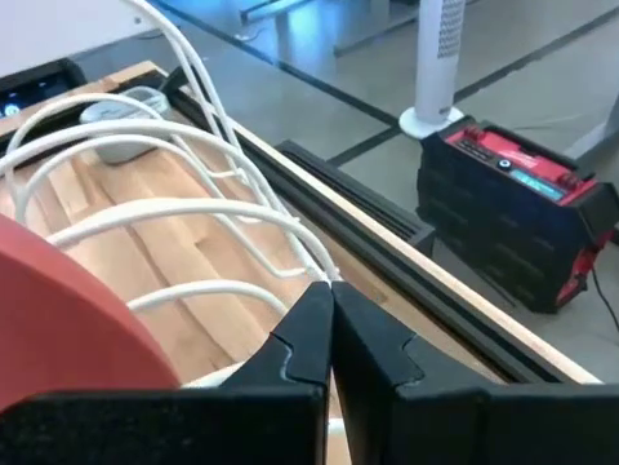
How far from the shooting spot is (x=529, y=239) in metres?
1.096

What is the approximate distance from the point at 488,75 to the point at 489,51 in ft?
1.011

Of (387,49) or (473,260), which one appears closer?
(473,260)

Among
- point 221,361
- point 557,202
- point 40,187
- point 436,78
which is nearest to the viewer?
point 221,361

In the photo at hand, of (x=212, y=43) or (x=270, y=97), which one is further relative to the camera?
(x=212, y=43)

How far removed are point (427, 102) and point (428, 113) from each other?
5.1cm

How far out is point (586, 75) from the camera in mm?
2063

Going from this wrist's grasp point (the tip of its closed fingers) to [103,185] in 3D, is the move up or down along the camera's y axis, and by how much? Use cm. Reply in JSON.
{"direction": "up", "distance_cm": 7.1}

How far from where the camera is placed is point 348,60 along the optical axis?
2.564 m

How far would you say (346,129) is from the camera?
6.669ft

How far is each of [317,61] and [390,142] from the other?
1.023 meters

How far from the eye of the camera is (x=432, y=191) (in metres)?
1.336

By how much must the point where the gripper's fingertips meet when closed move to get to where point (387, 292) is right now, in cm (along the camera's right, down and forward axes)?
(5.0, 2.8, 21.2)

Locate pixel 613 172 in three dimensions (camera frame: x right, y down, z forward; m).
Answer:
(1.137, -0.224, 1.578)

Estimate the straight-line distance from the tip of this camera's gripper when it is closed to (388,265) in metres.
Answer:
0.216

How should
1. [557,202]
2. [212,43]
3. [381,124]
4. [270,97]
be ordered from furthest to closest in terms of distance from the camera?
[212,43] → [270,97] → [381,124] → [557,202]

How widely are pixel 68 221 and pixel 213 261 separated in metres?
0.185

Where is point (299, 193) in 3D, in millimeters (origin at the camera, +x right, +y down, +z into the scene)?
(-9, -37, 396)

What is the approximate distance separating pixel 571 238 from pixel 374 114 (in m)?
1.291

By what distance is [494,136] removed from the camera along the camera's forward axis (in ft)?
3.889

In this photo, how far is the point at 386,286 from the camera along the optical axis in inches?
12.84

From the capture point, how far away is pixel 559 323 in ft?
3.884

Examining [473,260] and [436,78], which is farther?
[436,78]

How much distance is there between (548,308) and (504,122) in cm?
103.9

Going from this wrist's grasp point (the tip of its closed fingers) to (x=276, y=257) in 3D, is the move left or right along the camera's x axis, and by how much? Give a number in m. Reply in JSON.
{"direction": "left", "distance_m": 0.037}

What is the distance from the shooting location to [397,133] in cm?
195.5

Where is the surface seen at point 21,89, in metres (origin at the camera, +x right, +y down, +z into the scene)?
(-1.150, -0.568, 1.642)
